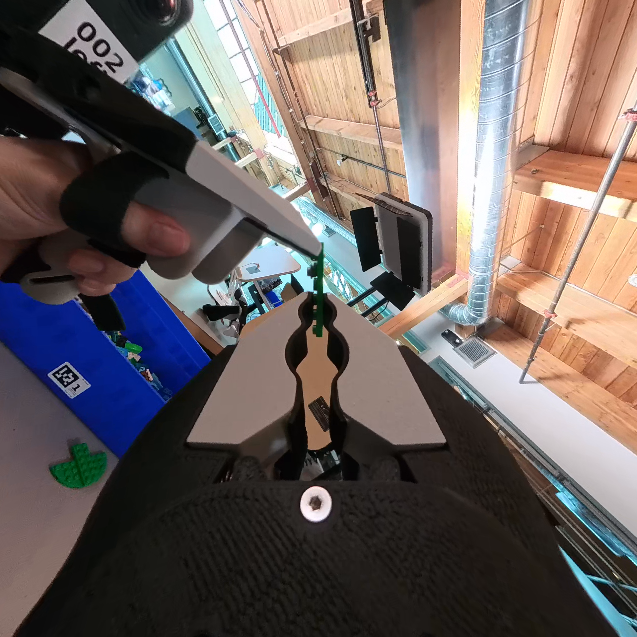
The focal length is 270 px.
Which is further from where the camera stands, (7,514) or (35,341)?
(35,341)

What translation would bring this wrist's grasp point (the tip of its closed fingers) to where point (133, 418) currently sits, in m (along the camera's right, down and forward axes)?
(-0.239, 0.142, 0.192)

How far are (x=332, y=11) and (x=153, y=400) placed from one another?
5.01m

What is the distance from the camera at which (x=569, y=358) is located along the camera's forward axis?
3295 millimetres

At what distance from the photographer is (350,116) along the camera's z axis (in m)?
4.38

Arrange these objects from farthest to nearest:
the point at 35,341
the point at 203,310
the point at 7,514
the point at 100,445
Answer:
the point at 203,310 > the point at 100,445 > the point at 35,341 > the point at 7,514

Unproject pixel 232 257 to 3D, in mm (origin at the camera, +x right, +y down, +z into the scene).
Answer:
(-51, -36, 157)

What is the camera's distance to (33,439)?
284 millimetres

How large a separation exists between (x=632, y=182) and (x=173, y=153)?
9.062 ft

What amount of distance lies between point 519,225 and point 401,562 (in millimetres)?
3665

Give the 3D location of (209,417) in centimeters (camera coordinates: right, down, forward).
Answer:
(-2.9, 2.6, 7.1)

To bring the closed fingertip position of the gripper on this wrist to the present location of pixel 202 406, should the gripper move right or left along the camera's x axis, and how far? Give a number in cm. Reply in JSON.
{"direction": "left", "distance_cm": 3.2}

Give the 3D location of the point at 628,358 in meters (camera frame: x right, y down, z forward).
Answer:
(2.582, 0.333, 2.226)

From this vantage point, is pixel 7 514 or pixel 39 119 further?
pixel 7 514

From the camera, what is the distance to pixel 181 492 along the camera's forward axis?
0.182ft

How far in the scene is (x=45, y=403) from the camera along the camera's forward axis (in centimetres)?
31.5

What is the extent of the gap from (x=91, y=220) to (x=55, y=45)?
5.9cm

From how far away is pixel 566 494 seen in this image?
2.90m

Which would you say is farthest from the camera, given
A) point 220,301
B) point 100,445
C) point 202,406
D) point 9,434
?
point 220,301

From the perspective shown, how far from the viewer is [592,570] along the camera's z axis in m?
2.83

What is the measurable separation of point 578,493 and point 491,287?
7.757ft

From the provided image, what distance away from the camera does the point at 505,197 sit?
1.99 metres

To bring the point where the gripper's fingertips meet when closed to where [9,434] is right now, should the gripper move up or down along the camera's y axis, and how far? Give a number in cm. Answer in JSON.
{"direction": "down", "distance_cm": 13.0}

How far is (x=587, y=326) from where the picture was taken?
8.026ft

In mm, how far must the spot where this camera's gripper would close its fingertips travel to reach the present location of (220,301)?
944

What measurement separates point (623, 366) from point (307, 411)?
3802mm

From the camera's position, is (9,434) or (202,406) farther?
(9,434)
